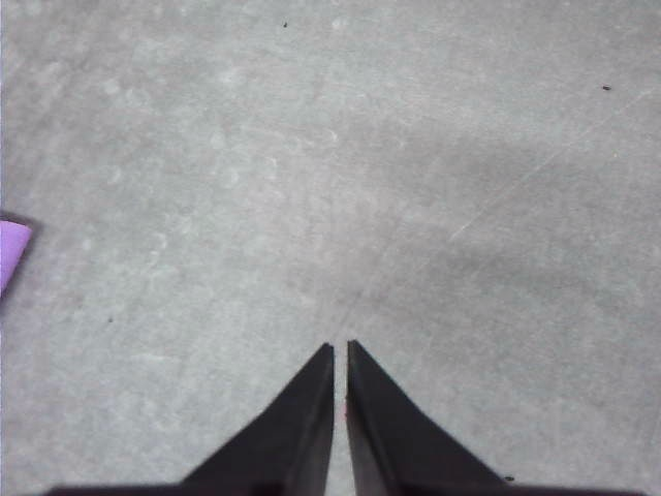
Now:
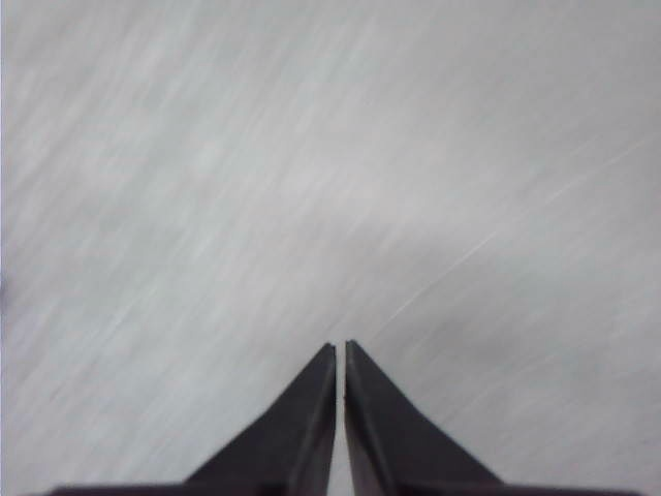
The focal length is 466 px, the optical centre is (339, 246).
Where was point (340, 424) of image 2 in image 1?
[390, 365]
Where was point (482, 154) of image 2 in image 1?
[558, 40]
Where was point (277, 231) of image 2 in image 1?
[311, 152]
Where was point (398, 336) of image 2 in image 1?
[453, 268]
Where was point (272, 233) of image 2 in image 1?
[306, 153]
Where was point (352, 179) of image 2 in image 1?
[397, 82]
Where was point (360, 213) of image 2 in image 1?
[408, 124]
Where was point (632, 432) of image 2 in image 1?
out of view
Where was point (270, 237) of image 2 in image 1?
[304, 158]
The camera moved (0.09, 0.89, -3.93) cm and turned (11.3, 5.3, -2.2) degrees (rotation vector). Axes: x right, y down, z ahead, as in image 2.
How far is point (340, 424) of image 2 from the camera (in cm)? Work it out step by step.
Match in image 1: (390, 365)
Lens distortion: small
Without the rotation = (390, 365) rotated by (-11.3, -5.3, 2.2) degrees = (342, 470)
Disparity in y = 470 - 424 = 46 px
Pixels from centre = 470 - 246 = 224 px
Depth = (focal length · move down - pixels from centre · move ahead) / disparity = (466 · 0.89 - 224 · (-3.93)) / 46 = (414.74 - (-880.32)) / 46 = 1295.06 / 46 = 28.2 cm
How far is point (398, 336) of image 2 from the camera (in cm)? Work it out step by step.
Match in image 1: (453, 268)
Lens distortion: small
Without the rotation = (453, 268) rotated by (-11.3, -5.3, 2.2) degrees = (408, 365)
Disparity in y = 365 - 336 = 29 px
Pixels from centre = 365 - 246 = 119 px
Depth = (focal length · move down - pixels from centre · move ahead) / disparity = (466 · 0.89 - 119 · (-3.93)) / 29 = (414.74 - (-467.67)) / 29 = 882.41 / 29 = 30.4 cm
